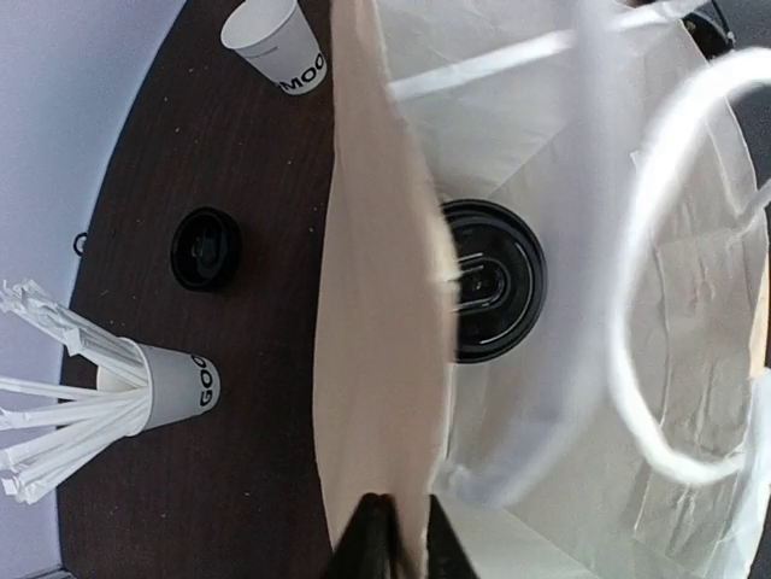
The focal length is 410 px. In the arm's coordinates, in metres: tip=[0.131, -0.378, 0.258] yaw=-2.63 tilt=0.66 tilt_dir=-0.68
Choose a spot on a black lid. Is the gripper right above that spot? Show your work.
Black lid: at (207, 238)
Where the gripper would land: (400, 512)
Offset right in the picture ≈ -0.278 m
Offset up in the picture ≈ 0.177 m
Picture right, in the arm's axes = (cos(yaw), sin(yaw)) = (cos(-2.63), sin(-2.63)) = (-0.872, -0.490)
Picture up, in the arm's axes = (-sin(yaw), cos(yaw)) = (0.490, -0.872)
Move = offset right × picture right + offset up × picture up = -0.278 × (-0.872, -0.490) + 0.177 × (0.490, -0.872) = (0.329, -0.018) m
Goal = tip + move = (0.131, -0.378) + (0.329, -0.018) = (0.460, -0.396) m
Length of the move = √(0.329² + (-0.018)²) = 0.329 m
Lined up (within 0.02 m)? 0.329 ≥ 0.02, so no
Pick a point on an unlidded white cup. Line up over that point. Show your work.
Unlidded white cup: at (269, 30)
Where the gripper would land: (400, 512)
Offset right in the picture ≈ -0.163 m
Offset up in the picture ≈ 0.344 m
Picture right, in the arm's axes = (cos(yaw), sin(yaw)) = (cos(-2.63), sin(-2.63)) = (-0.872, -0.490)
Picture up, in the arm's axes = (-sin(yaw), cos(yaw)) = (0.490, -0.872)
Move = offset right × picture right + offset up × picture up = -0.163 × (-0.872, -0.490) + 0.344 × (0.490, -0.872) = (0.311, -0.220) m
Goal = tip + move = (0.131, -0.378) + (0.311, -0.220) = (0.442, -0.598) m
Length of the move = √(0.311² + (-0.220)²) = 0.381 m
Lined up to begin with (within 0.02 m)? 0.381 ≥ 0.02, so no
